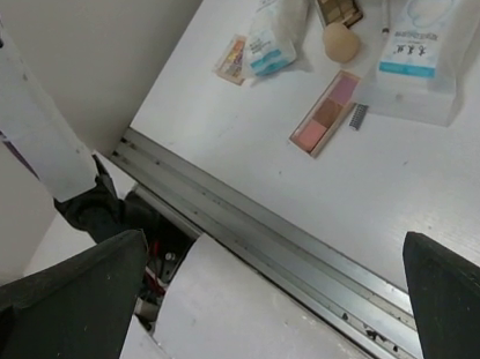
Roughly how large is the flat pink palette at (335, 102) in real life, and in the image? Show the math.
Actual size: about 10.6 cm
Opposite edges: (301, 149), (355, 76)
Apparent size = sqrt((355 - 301)^2 + (149 - 76)^2) = 91 px
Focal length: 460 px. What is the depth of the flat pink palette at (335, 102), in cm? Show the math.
Distance from the camera = focal length * actual size / apparent size = 460 * 10.6 / 91 = 53.6 cm
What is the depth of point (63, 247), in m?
0.79
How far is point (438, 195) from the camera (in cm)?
41.8
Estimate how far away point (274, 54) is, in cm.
59.6
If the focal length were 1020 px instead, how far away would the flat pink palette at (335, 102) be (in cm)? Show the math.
Distance from the camera = focal length * actual size / apparent size = 1020 * 10.6 / 91 = 118.8 cm
